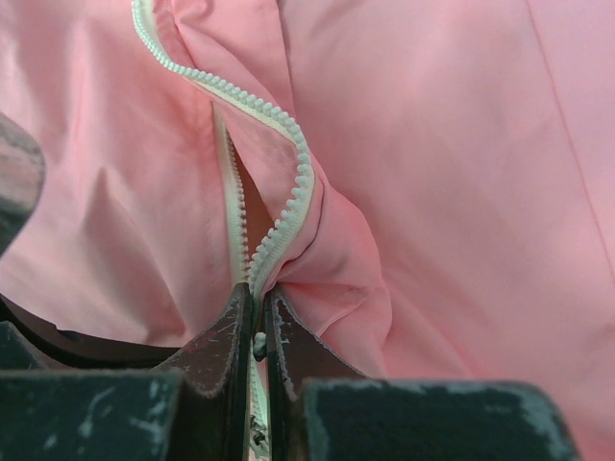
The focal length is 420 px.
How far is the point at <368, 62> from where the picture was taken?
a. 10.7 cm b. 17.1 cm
b. 17.1 cm
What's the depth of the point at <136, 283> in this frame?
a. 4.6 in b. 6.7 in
b. 6.7 in
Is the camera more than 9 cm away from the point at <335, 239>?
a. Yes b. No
a. Yes
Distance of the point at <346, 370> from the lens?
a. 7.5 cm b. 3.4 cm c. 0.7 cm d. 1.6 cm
a. 7.5 cm
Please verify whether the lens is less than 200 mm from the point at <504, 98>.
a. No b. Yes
b. Yes
